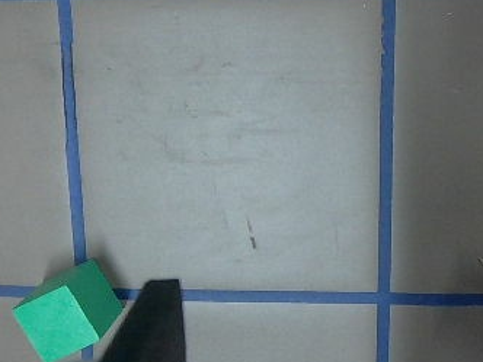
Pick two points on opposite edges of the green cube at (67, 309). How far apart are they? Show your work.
True span: about 5.5 cm
Opposite edges: (51, 279), (86, 345)
Apparent span = sqrt((86 - 51)^2 + (345 - 279)^2) = 75 px
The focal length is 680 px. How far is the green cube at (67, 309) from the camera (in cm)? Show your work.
Distance = focal length * true span / apparent span = 680 * 5.5 / 75 = 49.9 cm
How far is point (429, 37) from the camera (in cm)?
49.6
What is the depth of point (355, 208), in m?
0.522
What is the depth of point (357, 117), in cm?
50.9
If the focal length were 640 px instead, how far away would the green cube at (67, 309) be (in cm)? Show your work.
Distance = focal length * true span / apparent span = 640 * 5.5 / 75 = 46.9 cm
